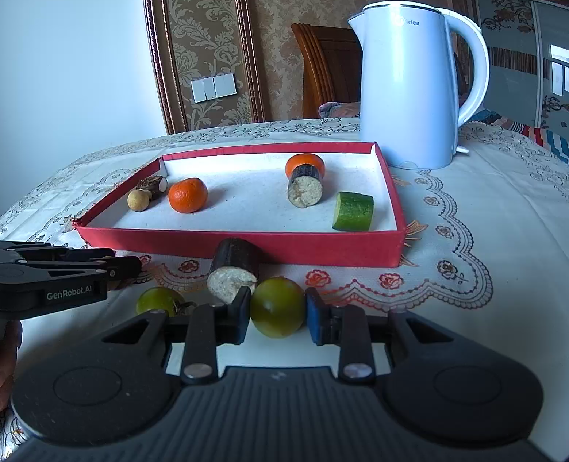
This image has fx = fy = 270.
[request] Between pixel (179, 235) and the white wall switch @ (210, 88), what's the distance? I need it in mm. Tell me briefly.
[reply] Straight-line distance, pixel (179, 235) to the white wall switch @ (210, 88): 934 mm.
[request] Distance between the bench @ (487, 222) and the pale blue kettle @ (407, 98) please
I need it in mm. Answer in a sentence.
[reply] A string stretched from the bench @ (487, 222) to the pale blue kettle @ (407, 98) would measure 187 mm.
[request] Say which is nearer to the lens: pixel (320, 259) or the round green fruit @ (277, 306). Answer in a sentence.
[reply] Comparing pixel (320, 259) and the round green fruit @ (277, 306), the smaller distance from the camera belongs to the round green fruit @ (277, 306).
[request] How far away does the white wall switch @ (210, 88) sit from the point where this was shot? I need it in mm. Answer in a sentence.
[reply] The depth at the white wall switch @ (210, 88) is 927 mm.
